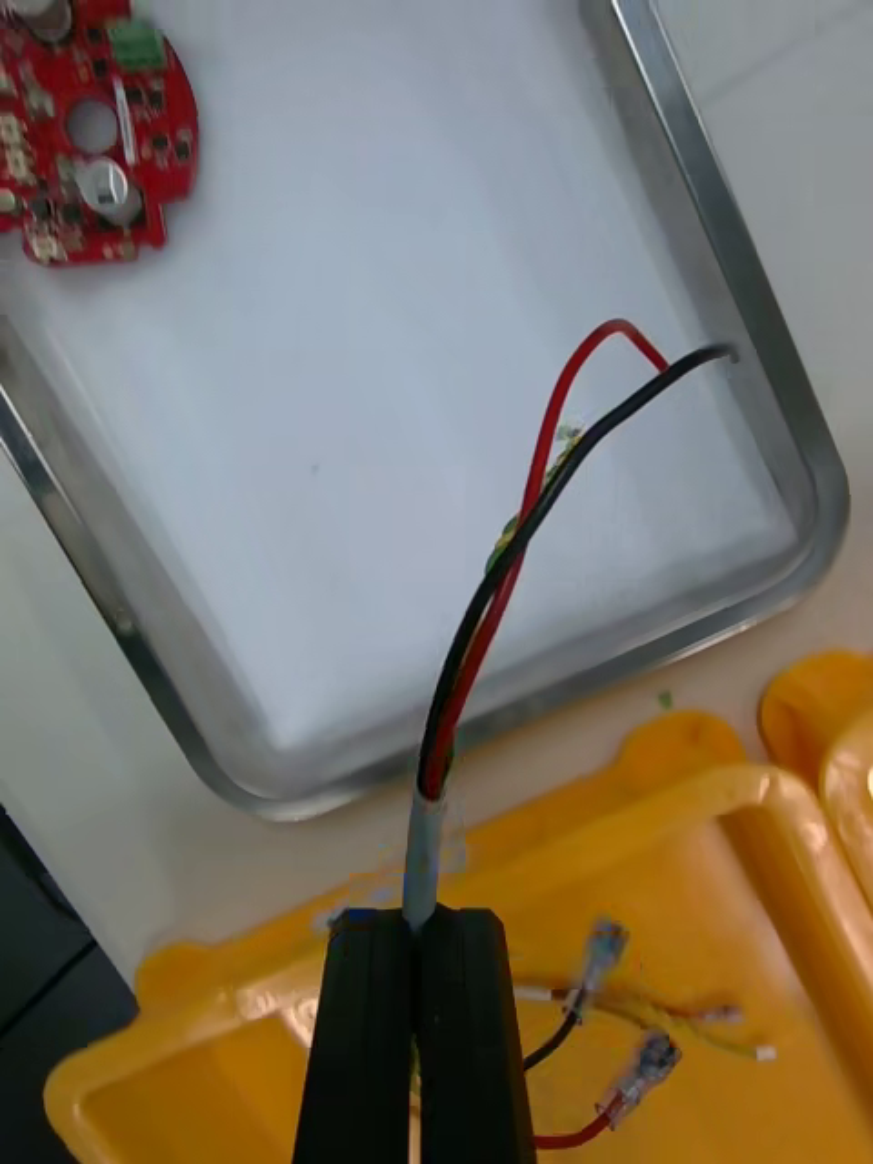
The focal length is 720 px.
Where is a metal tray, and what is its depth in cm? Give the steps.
Pixel: (653, 220)
Endpoints: (34, 496), (729, 194)
Size in the image = √((729 - 34)² + (496 - 194)²) = 758 px
Real size ≈ 25.7 cm
Depth = focal length × real size / size in the image = 720 × 25.7 / 758 = 24.4 cm
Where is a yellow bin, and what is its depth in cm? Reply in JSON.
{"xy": [708, 870], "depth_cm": 30.2}
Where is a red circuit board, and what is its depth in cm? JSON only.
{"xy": [155, 111], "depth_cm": 25.1}
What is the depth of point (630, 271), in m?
0.256
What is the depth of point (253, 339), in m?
0.268
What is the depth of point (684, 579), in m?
0.271
